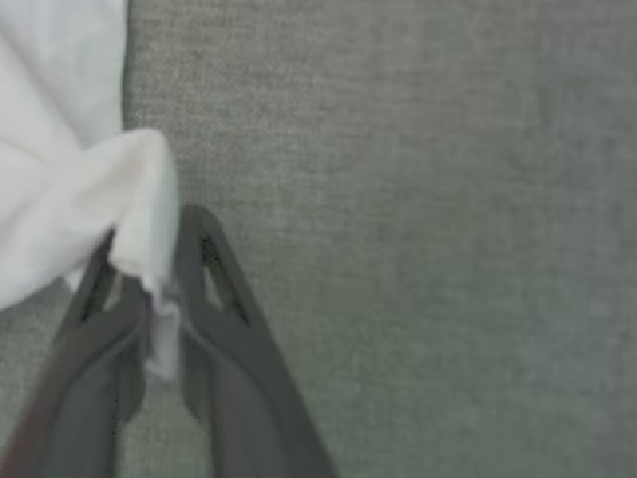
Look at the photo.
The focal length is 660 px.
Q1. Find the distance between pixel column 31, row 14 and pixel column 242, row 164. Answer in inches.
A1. 2.2 in

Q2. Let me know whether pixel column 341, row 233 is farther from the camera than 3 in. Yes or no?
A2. yes

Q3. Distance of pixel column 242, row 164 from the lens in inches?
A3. 5.3 in

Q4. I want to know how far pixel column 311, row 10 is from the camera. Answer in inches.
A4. 5.4 in

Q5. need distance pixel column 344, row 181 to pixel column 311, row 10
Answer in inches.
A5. 1.4 in

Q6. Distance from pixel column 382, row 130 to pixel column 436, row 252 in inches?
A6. 1.0 in

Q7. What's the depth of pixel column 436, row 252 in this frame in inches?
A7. 5.4 in

